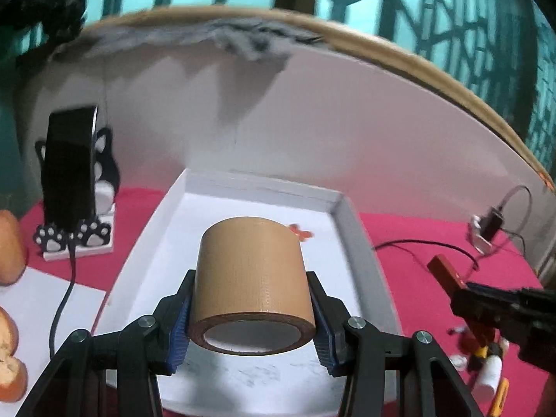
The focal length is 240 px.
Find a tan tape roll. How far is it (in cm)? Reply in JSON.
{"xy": [252, 301], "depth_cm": 7.5}
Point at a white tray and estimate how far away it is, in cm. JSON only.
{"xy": [286, 389], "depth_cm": 16.1}
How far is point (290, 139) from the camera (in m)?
0.329
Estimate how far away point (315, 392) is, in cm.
15.9
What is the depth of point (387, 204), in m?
0.399
